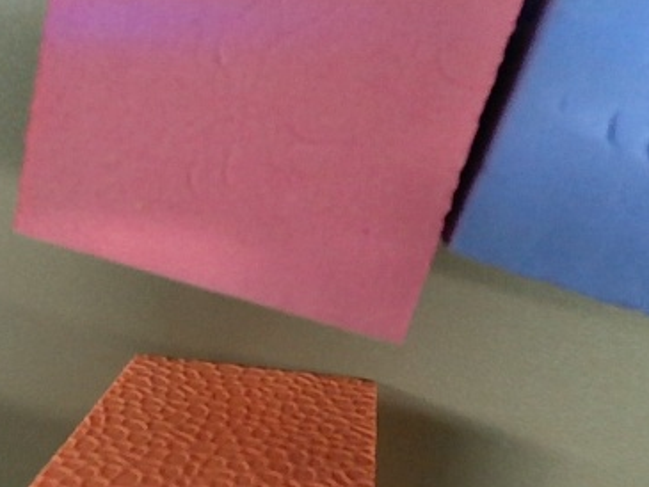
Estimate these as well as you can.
Operator: distance from the surface at column 367, row 137 to the surface at column 500, row 317?
Robot: 7.7 centimetres
Operator: The surface at column 258, row 130 is how far from the camera?
Robot: 9.0 centimetres
Operator: Need the closer of the surface at column 54, row 192 and the surface at column 635, row 484 to the camera.
Robot: the surface at column 54, row 192
Operator: Tell me how far into the scene the surface at column 367, row 137 sits, measured from the camera.
Robot: 8.9 centimetres
Operator: Tell me whether the surface at column 128, row 233 is closer to the camera than the surface at column 500, row 317. (yes/no)
Robot: yes
Operator: Give me the range from the camera to the surface at column 336, row 32.
Robot: 8.6 centimetres
Operator: What is the distance between the surface at column 336, row 32 and the surface at column 54, row 192, measured point to point?
Robot: 4.4 centimetres
